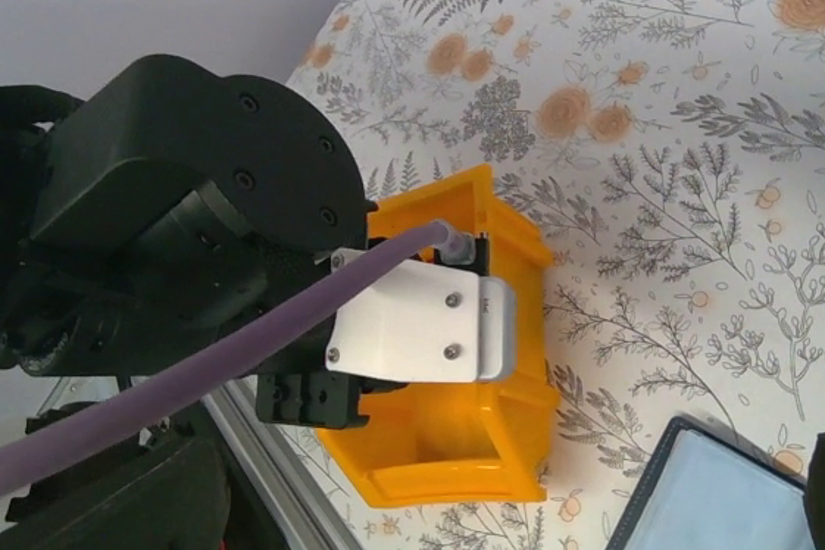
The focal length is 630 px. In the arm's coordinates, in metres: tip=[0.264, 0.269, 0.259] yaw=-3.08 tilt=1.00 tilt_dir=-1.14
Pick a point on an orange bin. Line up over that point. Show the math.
Orange bin: pixel (452, 441)
Going straight down, the gripper lands at: (798, 526)
Error right in the picture ≈ -0.196 m
Error up in the picture ≈ 0.053 m
Picture right, in the arm's axes = (cos(yaw), sin(yaw)) = (cos(-3.08), sin(-3.08)) = (-0.998, -0.062)
Picture up, in the arm's axes = (-sin(yaw), cos(yaw)) = (0.062, -0.998)
Move = error right × picture right + error up × picture up = -0.196 × (-0.998, -0.062) + 0.053 × (0.062, -0.998) = (0.199, -0.041) m
New position = tip + move = (0.264, 0.269) + (0.199, -0.041) = (0.463, 0.228) m
Length of the move = √(0.199² + (-0.041)²) = 0.203 m
Already lined up (within 0.02 m)? 0.203 ≥ 0.02, so no
